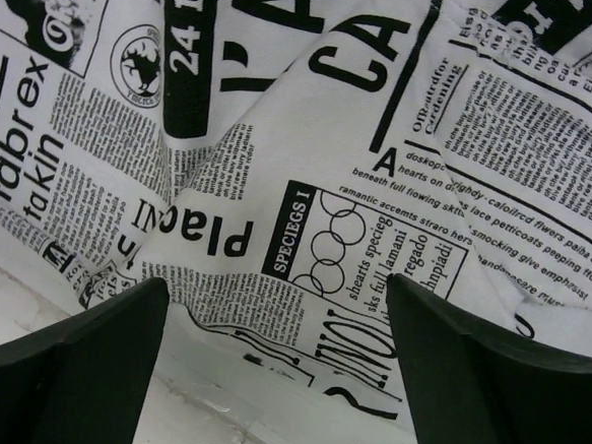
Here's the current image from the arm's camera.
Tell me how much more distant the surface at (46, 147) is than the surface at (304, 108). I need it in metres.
0.059 m behind.
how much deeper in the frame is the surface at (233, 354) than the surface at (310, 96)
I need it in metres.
Around 0.046 m deeper.
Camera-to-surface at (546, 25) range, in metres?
Estimated at 0.178 m.
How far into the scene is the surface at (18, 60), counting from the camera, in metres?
Roughly 0.256 m from the viewpoint.
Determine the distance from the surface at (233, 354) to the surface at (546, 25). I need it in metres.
About 0.234 m, straight-line.
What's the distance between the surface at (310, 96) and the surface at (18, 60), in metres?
Approximately 0.199 m.
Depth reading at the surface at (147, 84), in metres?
0.237 m from the camera.
